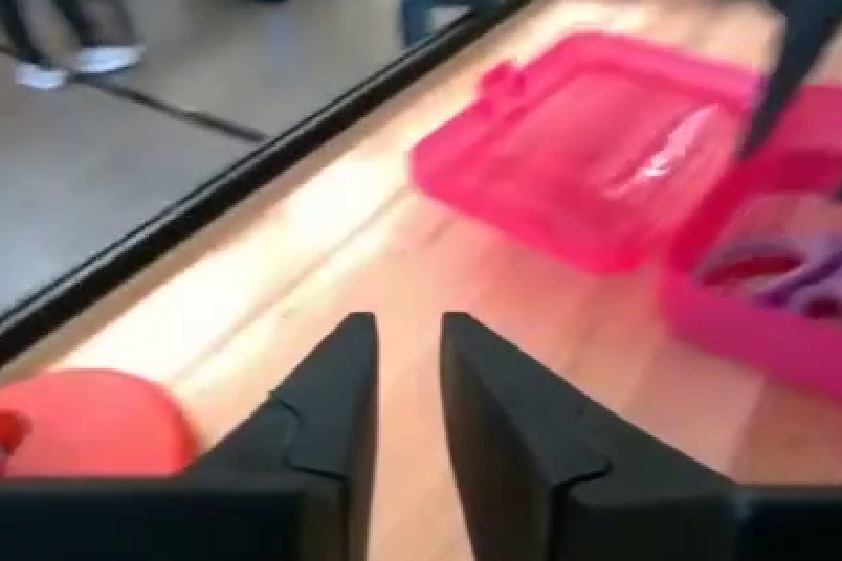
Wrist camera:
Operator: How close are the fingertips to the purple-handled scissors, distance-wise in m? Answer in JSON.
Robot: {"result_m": 0.298}
